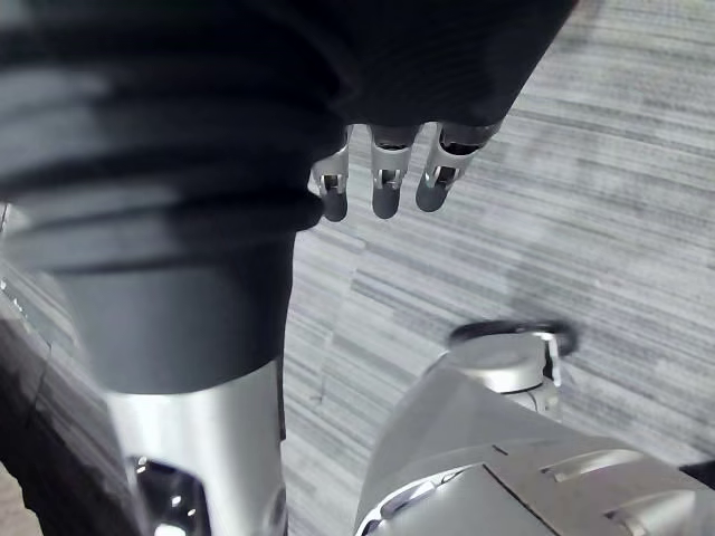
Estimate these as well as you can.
> quick check: the surface at (x=377, y=333) or the surface at (x=363, y=121) closer to cam?
The surface at (x=363, y=121)
> What is the distance between the camera and the surface at (x=673, y=158)?
44.7cm
> The surface at (x=511, y=424) closer than the surface at (x=594, y=194)? (yes/no)
Yes
> From the camera's point of view, is the surface at (x=445, y=314) more than 80cm away? (yes/no)
No
